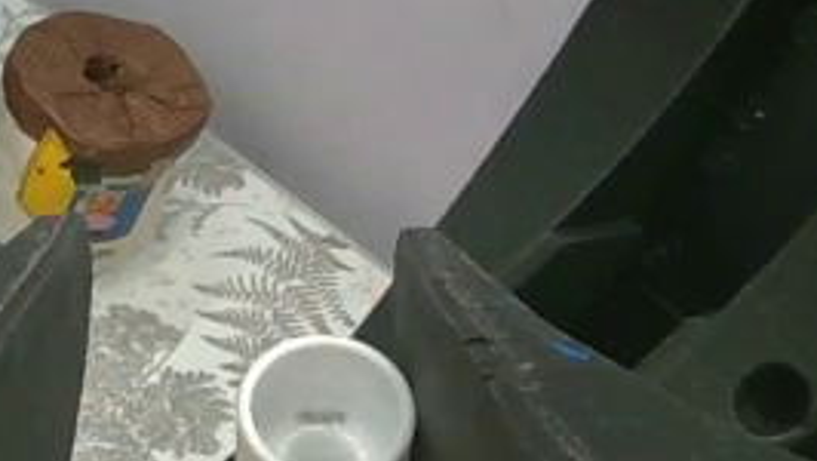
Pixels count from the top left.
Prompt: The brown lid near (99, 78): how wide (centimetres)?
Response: I'd say 11.1 cm.

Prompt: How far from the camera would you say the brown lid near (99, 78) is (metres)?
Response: Somewhere near 0.675 m.

